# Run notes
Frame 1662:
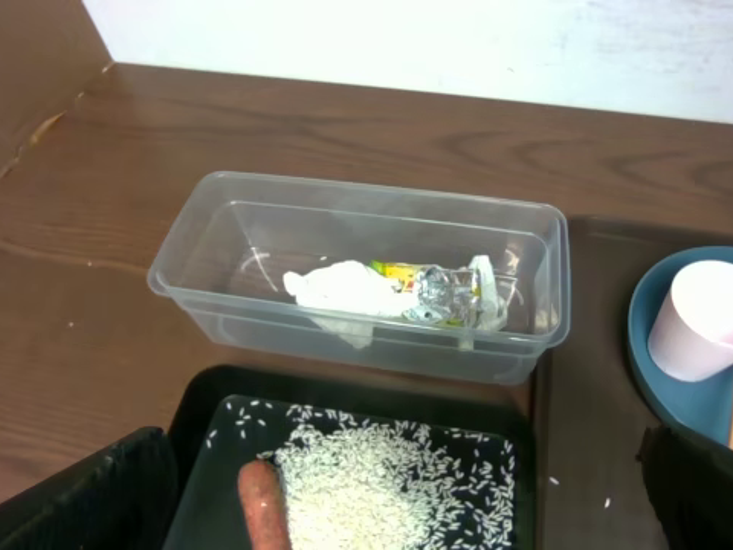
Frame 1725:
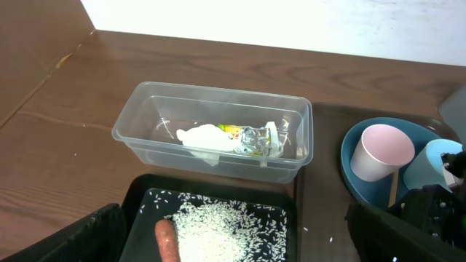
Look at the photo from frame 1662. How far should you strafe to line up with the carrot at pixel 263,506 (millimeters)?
Left by 99 mm

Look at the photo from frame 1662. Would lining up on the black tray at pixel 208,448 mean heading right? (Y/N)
N

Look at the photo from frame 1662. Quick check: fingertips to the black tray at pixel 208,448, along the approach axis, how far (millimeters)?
Roughly 222 mm

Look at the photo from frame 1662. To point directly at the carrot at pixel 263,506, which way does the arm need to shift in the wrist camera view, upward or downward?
Down

